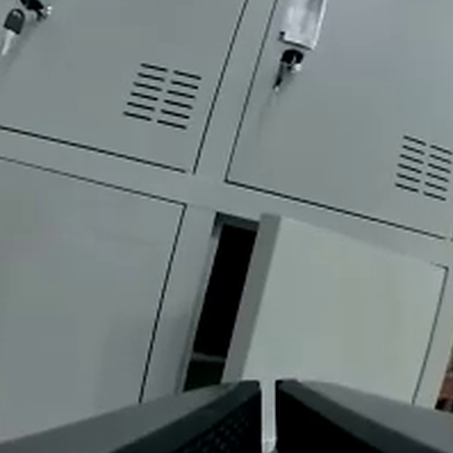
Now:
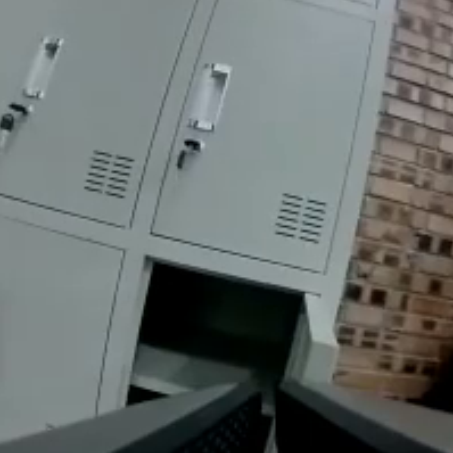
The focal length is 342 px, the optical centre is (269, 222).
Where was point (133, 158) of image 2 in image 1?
[200, 75]
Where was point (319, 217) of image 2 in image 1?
[445, 168]
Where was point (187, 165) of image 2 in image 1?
[284, 85]
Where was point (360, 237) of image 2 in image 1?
hidden
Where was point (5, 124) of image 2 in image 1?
[12, 24]
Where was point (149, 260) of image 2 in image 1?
[219, 220]
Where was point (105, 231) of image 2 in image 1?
[156, 176]
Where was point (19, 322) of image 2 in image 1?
[12, 315]
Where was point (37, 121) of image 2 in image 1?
[57, 26]
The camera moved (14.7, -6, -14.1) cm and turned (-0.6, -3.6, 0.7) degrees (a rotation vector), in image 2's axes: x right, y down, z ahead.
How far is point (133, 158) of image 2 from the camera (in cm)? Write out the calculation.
Match in image 1: (200, 75)
Lens distortion: too large to triangulate
Depth by eye ≈ 47.7 cm
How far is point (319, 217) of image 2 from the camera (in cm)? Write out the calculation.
Match in image 1: (445, 168)
Lens distortion: too large to triangulate
Depth by eye ≈ 49.0 cm
